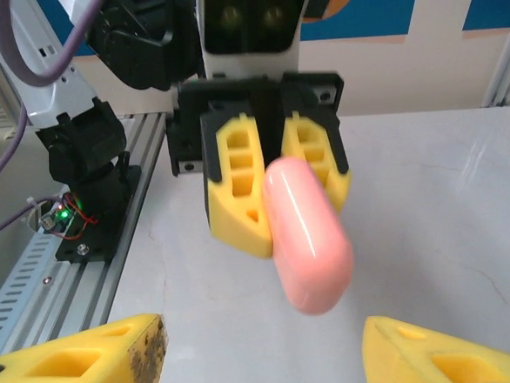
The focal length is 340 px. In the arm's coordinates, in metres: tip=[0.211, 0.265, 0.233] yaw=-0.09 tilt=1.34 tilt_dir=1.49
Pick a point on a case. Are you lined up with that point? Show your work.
Case: pixel (308, 239)
Going straight down, the gripper lands: below the image
Offset right in the image ≈ 0.015 m
Offset up in the image ≈ 0.031 m
Image right, in the arm's axes = (cos(yaw), sin(yaw)) = (cos(-0.09), sin(-0.09)) = (0.996, -0.090)
Image up, in the arm's axes = (-sin(yaw), cos(yaw)) = (0.090, 0.996)
Move = offset right × image right + offset up × image up = 0.015 × (0.996, -0.090) + 0.031 × (0.090, 0.996) = (0.018, 0.030) m
Goal = tip + move = (0.211, 0.265) + (0.018, 0.030) = (0.229, 0.295) m
Distance to move = √(0.018² + 0.030²) = 0.035 m
Lined up (within 0.02 m)? 0.035 ≥ 0.02, so no
